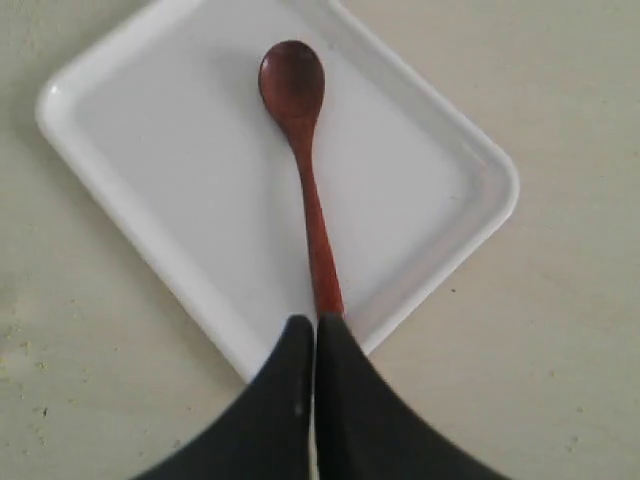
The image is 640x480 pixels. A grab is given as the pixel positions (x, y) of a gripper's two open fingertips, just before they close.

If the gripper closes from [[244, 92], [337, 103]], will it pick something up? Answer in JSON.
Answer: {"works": true}

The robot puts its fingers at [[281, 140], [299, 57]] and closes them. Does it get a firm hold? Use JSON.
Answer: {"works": false, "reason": "too_narrow"}

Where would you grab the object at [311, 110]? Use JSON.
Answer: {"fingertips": [[225, 100], [360, 87]]}

